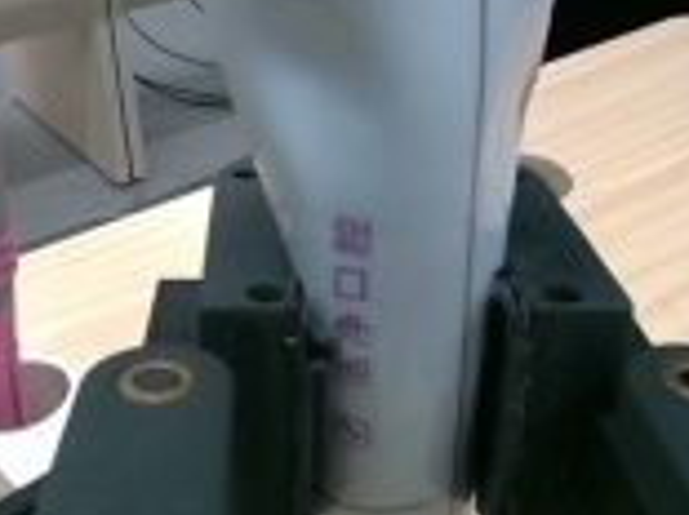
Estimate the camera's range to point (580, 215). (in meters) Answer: That's 0.408 m.
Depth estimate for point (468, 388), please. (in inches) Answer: That's 3.3 in.
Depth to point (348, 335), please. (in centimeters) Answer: The depth is 8.1 cm.
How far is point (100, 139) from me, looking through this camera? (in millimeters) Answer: Approximately 1719 mm.
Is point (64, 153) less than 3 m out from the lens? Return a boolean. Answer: true
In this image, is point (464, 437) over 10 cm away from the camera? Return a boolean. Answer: false
